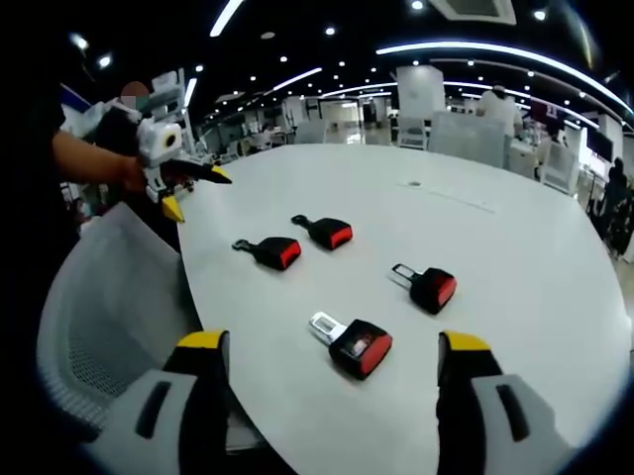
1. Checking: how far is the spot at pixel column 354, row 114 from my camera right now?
537.0 cm
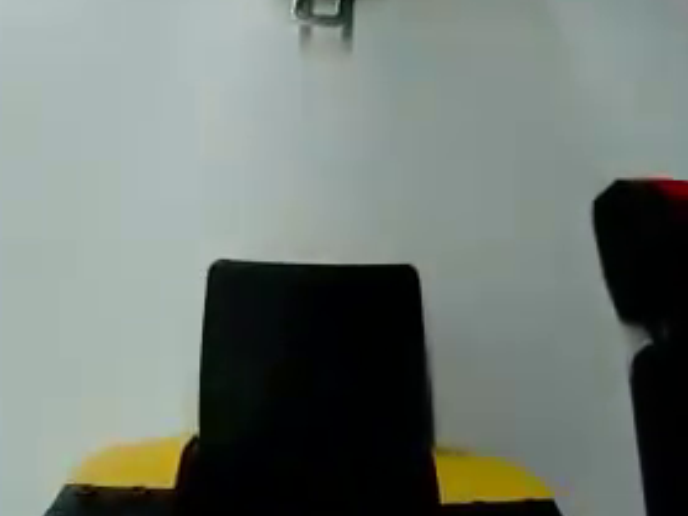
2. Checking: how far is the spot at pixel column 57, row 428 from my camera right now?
12.5 cm
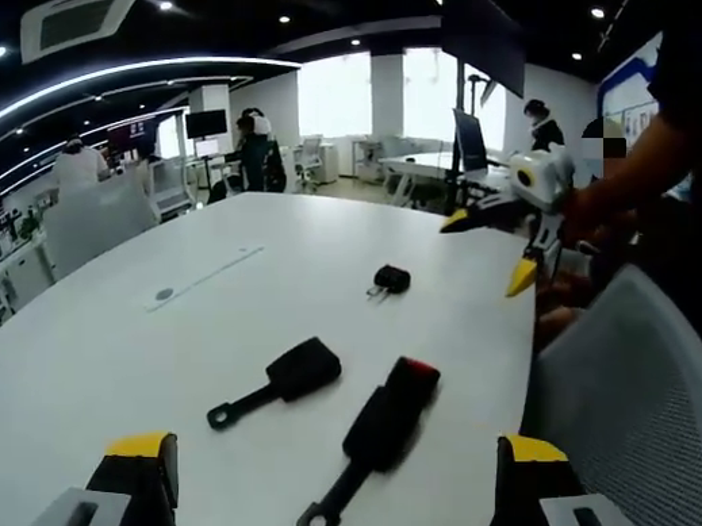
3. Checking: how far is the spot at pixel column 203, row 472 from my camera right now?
18.7 cm
